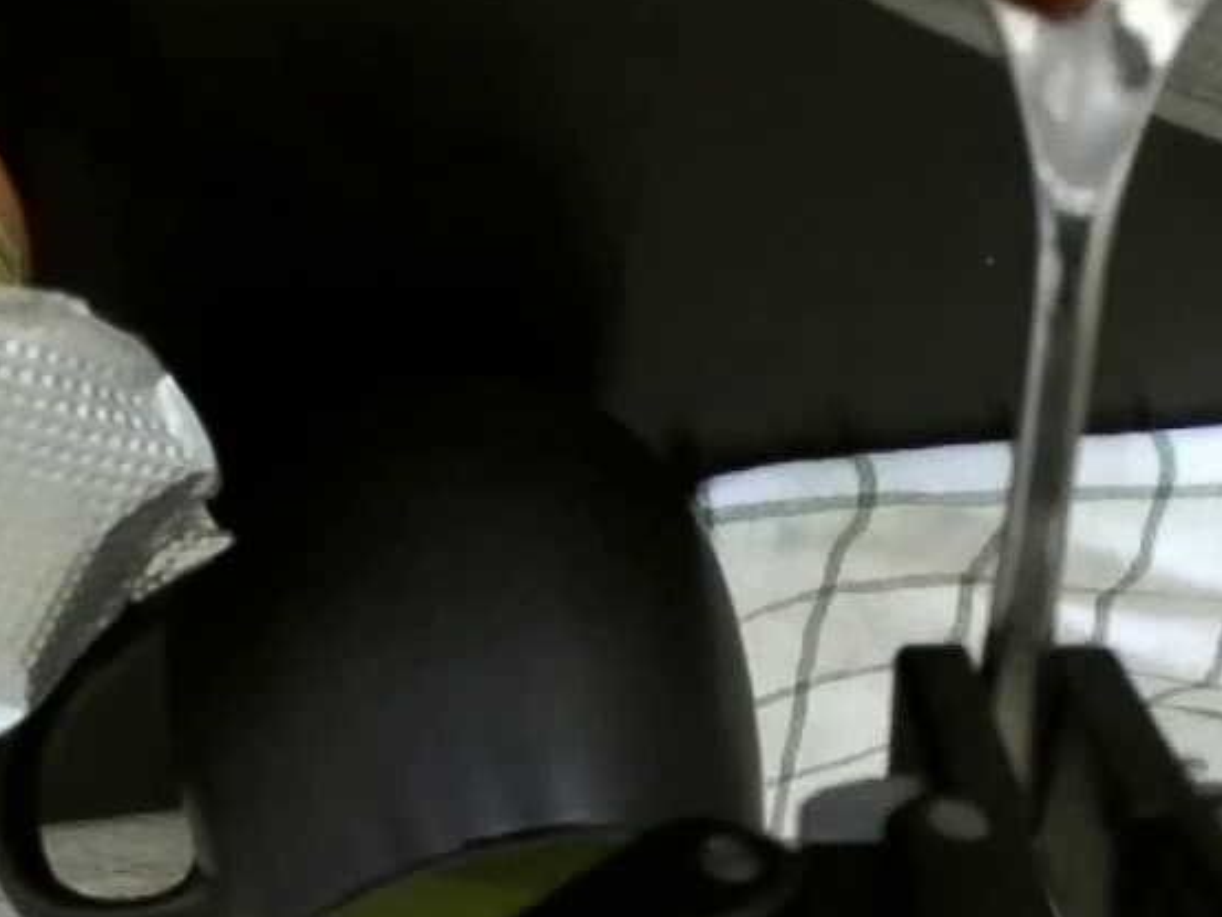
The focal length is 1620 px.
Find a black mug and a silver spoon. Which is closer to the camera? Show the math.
Black mug: pixel (456, 655), depth ~ 25.1 cm
Silver spoon: pixel (1094, 58), depth ~ 13.8 cm
Comparison: 13.8 < 25.1
Closer: silver spoon
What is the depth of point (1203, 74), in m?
0.286
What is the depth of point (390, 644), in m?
0.252
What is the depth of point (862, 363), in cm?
34.2
